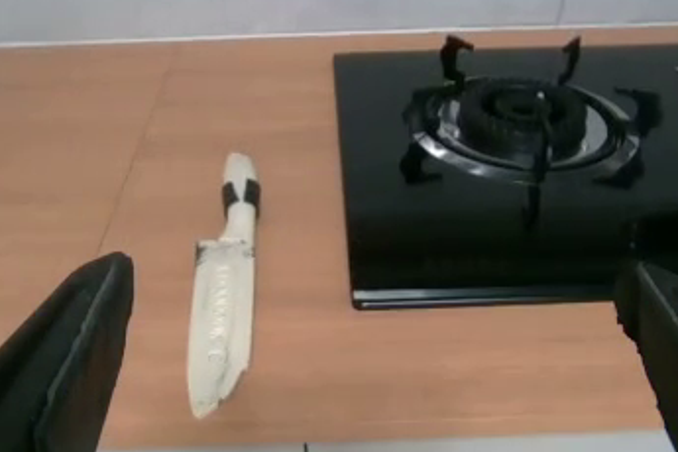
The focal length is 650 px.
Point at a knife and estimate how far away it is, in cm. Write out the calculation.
Position in the image: (223, 311)
Endpoints: (195, 284), (252, 288)
Apparent size = sqrt((252 - 195)**2 + (288 - 284)**2) = 57 px
Actual size ~ 3.9 cm
Depth = focal length * actual size / apparent size = 650 * 3.9 / 57 = 44.5 cm
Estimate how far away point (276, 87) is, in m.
0.674
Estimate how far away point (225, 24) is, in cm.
77.5
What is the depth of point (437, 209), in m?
0.508
